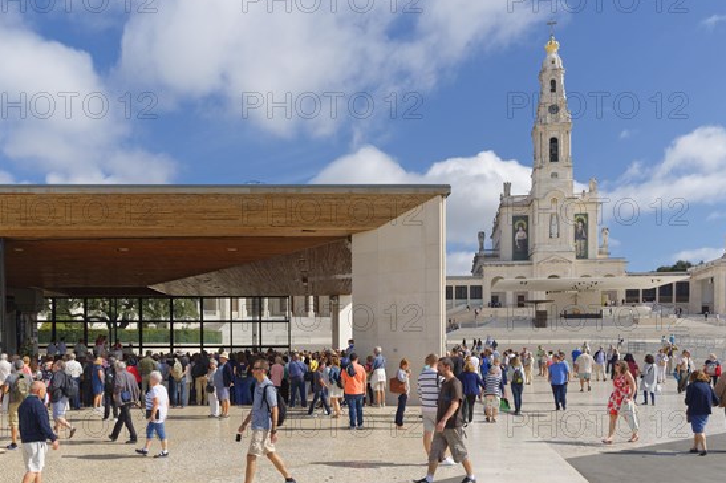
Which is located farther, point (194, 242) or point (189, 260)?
point (189, 260)

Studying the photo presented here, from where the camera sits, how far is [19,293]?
3000 cm

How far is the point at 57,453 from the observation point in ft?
33.1

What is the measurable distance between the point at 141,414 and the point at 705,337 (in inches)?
1919

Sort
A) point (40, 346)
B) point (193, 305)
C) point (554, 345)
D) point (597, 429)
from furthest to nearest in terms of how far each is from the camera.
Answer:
point (193, 305) > point (554, 345) > point (40, 346) > point (597, 429)

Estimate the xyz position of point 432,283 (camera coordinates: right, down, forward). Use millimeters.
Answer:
(1702, 1033, 14967)

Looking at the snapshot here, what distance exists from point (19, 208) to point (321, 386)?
8.10 metres

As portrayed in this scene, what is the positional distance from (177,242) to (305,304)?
53412mm

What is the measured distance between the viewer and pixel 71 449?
10.4 m

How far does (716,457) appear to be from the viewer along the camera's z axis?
9.33m

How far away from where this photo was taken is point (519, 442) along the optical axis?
413 inches

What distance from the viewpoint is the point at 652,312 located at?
68.8m

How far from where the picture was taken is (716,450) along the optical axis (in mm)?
9758

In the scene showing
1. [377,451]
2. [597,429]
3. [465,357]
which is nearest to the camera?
[377,451]

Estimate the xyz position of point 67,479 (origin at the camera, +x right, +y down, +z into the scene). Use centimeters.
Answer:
(-406, 327, 837)

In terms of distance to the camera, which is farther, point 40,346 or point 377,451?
point 40,346

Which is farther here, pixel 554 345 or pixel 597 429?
pixel 554 345

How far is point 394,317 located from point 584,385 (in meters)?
9.29

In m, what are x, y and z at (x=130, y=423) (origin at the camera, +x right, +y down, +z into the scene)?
(-4.01, 3.15, 10.52)

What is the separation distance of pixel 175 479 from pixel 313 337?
47928 millimetres

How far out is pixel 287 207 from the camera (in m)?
14.5

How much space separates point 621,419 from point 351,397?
6.12 m

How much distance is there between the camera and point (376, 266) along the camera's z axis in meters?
15.7
